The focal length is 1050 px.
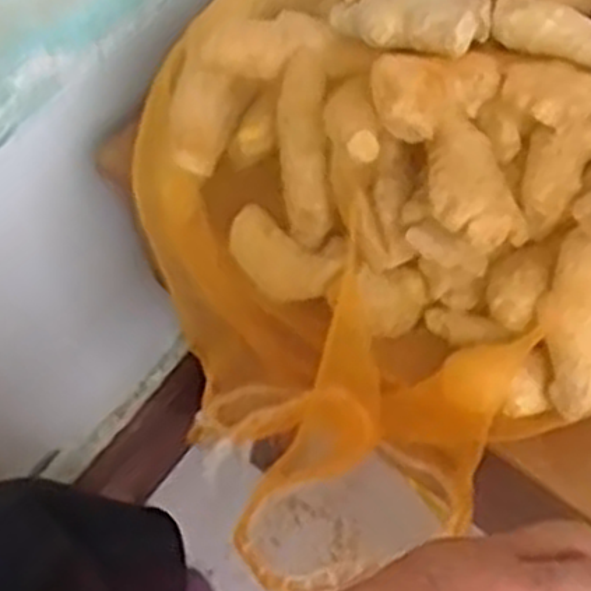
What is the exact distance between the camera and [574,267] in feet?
1.476

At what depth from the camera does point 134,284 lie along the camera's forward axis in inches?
30.03

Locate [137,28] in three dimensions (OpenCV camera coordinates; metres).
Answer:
(-0.097, -0.165, 0.641)

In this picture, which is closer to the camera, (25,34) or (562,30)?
(562,30)

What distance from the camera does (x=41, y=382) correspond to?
703mm

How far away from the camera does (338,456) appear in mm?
503

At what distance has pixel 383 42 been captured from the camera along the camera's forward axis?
0.467 meters

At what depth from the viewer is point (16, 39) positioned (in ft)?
1.846

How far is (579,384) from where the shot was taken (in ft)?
1.438

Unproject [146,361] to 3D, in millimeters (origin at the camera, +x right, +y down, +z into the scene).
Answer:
(-117, 51, 839)

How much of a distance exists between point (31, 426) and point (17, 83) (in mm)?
260

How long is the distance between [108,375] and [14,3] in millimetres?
329

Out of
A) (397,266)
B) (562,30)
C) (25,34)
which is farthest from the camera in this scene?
(25,34)

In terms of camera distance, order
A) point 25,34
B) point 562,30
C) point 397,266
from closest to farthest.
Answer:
point 562,30, point 397,266, point 25,34

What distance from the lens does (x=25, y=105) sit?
1.967 feet

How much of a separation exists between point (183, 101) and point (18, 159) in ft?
0.457

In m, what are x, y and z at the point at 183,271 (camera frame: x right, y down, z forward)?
(-0.060, -0.013, 0.565)

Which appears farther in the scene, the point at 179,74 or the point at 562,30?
the point at 179,74

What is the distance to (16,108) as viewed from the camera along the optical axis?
59.4cm

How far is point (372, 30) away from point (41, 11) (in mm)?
203

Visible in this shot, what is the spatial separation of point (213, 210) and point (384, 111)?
0.142 meters

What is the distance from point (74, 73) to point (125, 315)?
0.210m
